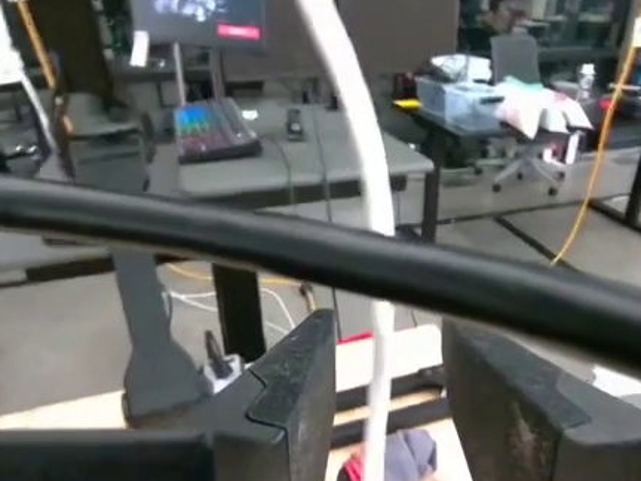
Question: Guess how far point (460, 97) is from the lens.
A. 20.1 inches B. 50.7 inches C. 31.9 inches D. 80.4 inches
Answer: D.

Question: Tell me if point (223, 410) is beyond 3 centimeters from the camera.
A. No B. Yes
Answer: B.

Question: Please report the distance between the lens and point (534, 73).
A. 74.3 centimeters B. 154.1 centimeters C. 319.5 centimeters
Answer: C.

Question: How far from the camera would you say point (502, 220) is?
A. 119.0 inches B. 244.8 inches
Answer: A.

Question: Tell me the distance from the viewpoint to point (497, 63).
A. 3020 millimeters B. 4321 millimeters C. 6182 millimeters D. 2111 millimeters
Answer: A.

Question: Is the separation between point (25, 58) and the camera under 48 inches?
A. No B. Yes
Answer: A.

